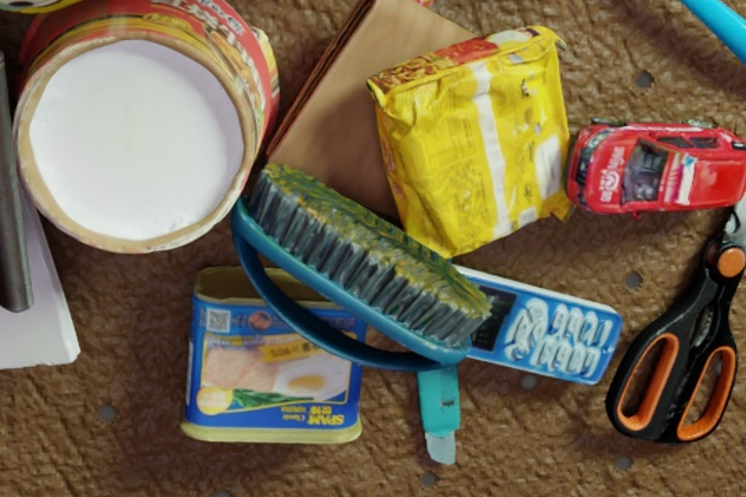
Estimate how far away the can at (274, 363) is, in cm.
71.2
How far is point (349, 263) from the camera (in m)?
0.632
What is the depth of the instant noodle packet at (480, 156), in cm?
68.5
